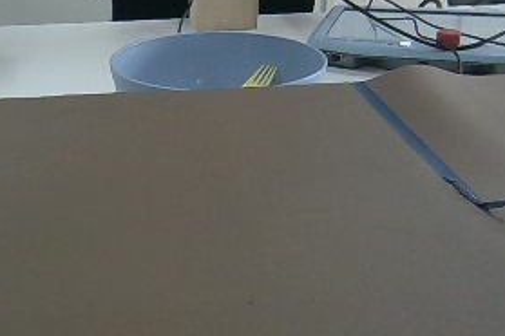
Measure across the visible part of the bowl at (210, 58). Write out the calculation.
Real span: about 19.5 cm
Edges: (111, 67), (320, 53)
Span in the image = sqrt((320 - 111)^2 + (67 - 53)^2) = 209 px
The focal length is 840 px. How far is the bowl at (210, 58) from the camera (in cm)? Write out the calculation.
Depth = focal length * real span / span in the image = 840 * 19.5 / 209 = 78.4 cm
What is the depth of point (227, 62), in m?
0.84
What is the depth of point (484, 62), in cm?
98.3
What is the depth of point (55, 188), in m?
0.51
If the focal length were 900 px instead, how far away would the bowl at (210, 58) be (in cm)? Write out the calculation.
Depth = focal length * real span / span in the image = 900 * 19.5 / 209 = 84.0 cm
